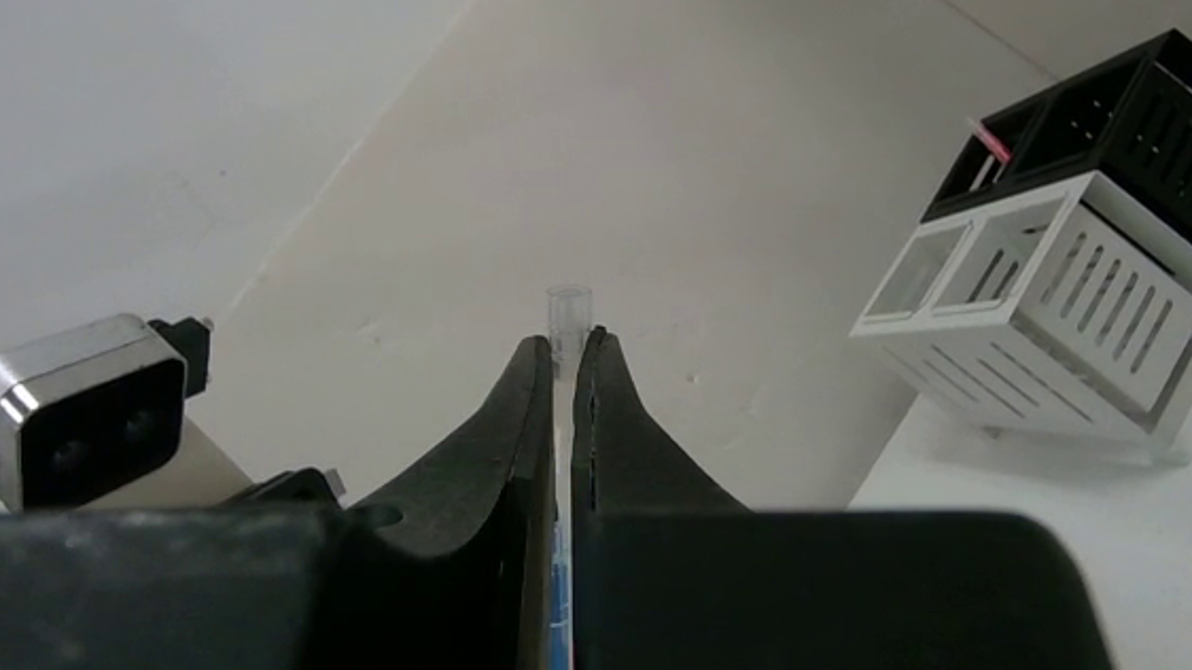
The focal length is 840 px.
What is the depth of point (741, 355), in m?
0.78
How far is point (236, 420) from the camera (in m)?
0.73
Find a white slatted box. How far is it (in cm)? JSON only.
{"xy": [1019, 310], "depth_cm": 44.4}
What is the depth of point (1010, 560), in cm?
3.2
